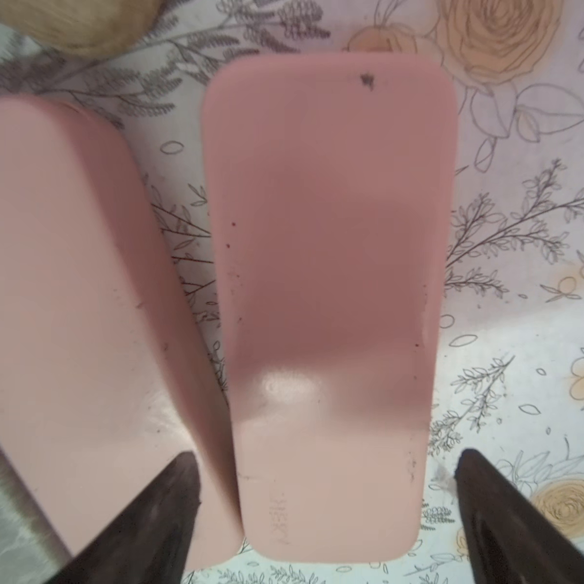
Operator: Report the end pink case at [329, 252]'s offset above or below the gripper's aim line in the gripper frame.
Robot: up 5.6 centimetres
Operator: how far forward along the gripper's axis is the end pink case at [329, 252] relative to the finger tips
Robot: ~2.1 centimetres
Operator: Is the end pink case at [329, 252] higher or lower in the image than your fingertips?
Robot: higher
